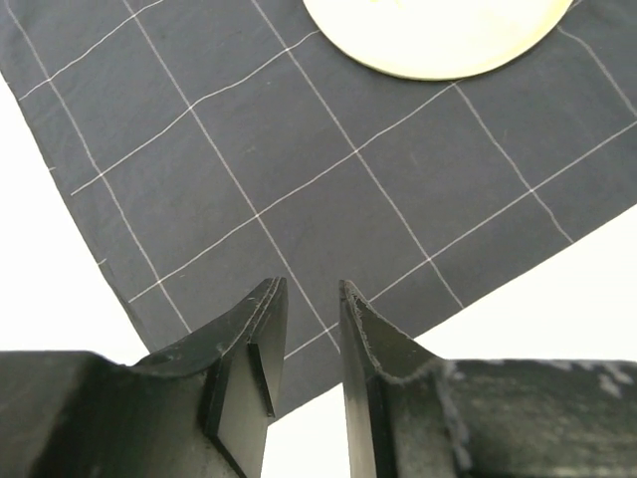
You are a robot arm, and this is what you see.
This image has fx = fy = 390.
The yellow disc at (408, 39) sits 0.23 m from the gripper's fingertips.
